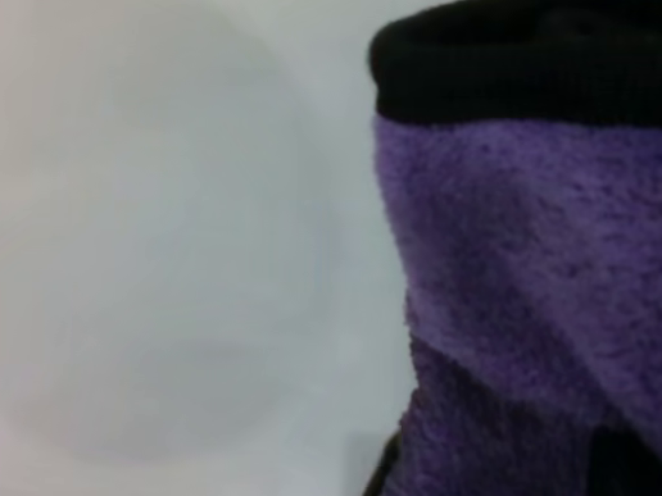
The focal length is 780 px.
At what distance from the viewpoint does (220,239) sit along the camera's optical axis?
0.456 ft

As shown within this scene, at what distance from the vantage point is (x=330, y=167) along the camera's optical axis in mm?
130

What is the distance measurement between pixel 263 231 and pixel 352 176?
19mm

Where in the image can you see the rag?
(566,313)

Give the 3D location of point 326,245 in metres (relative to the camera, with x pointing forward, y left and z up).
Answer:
(0.133, 0.001, 0.000)

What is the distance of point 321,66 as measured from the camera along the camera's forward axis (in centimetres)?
12.8

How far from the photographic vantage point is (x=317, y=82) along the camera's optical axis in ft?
0.422

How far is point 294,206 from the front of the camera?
13.3cm

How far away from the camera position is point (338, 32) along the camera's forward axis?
4.97 inches

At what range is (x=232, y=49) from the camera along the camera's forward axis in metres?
0.132

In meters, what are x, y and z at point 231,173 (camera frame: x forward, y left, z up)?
(0.136, 0.017, 0.013)

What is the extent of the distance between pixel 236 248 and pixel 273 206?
0.011 m

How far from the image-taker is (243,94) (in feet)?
0.436
